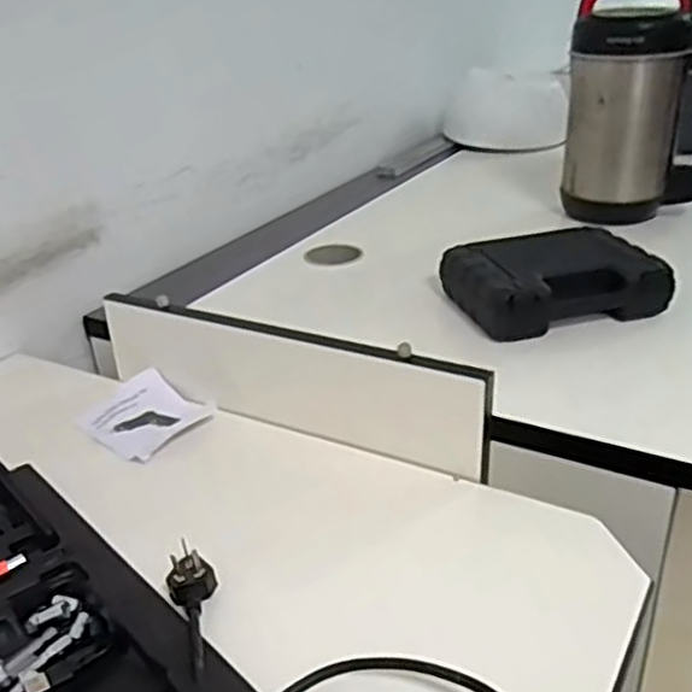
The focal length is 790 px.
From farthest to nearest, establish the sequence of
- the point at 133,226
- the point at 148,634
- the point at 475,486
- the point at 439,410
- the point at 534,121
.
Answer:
1. the point at 534,121
2. the point at 133,226
3. the point at 439,410
4. the point at 475,486
5. the point at 148,634

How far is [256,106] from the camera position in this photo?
3.770 ft

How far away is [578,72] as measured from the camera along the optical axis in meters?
1.03

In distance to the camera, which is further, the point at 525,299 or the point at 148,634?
the point at 525,299

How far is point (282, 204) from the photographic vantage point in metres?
1.18

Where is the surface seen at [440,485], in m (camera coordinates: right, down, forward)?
(0.075, 0.110, 0.622)

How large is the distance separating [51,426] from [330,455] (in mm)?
252

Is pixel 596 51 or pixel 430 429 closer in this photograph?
pixel 430 429

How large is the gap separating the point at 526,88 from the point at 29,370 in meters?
1.06

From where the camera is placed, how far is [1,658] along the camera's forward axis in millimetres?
443

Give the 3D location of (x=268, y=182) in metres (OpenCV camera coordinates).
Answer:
(-0.113, -0.236, 1.157)

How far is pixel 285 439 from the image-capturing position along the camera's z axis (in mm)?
676

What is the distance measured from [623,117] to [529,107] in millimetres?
494

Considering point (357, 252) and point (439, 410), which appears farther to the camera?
point (357, 252)

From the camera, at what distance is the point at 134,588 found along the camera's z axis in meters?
0.50

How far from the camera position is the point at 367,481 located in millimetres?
637

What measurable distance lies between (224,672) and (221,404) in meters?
0.32

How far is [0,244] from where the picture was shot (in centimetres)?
81.7

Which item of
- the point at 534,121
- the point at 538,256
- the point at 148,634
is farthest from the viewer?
the point at 534,121

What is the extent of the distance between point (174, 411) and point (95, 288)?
272mm

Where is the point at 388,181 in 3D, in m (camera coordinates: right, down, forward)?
(0.071, -0.275, 1.349)

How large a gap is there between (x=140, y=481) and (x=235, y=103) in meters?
0.66

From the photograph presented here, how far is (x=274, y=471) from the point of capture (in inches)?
25.53
